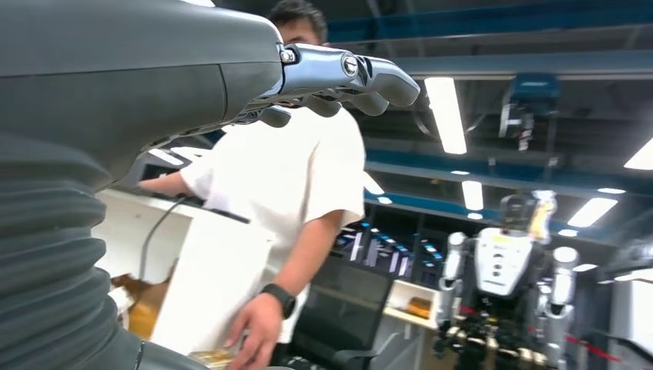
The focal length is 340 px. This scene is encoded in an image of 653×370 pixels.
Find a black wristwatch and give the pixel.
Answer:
(281, 296)

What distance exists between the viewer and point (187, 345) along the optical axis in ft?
1.695

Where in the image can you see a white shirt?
(293,174)
